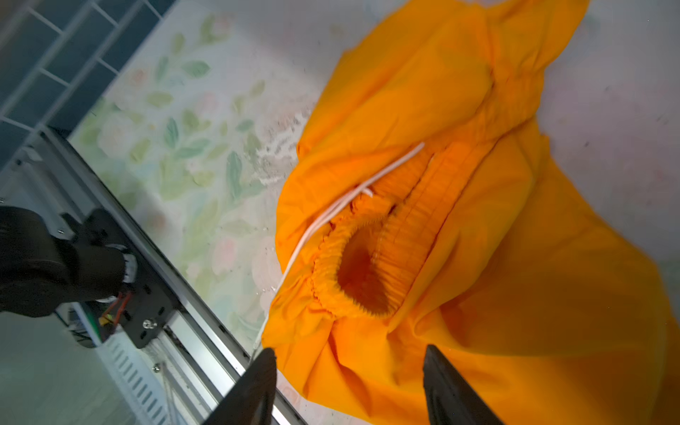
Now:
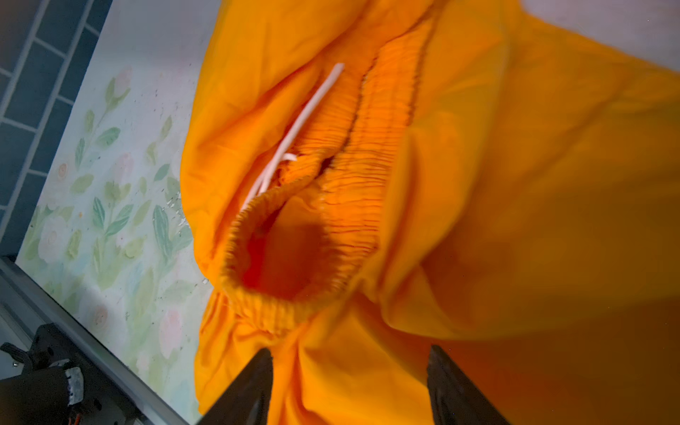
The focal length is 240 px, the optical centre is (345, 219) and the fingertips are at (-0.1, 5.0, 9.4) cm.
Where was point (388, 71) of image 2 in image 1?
[453, 160]
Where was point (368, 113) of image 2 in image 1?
[429, 182]
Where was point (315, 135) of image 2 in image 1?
[388, 183]
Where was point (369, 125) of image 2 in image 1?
[427, 191]
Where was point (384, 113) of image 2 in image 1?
[440, 188]
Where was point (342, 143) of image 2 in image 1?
[405, 196]
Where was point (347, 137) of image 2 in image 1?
[409, 192]
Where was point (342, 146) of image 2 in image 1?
[404, 198]
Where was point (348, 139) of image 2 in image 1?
[409, 194]
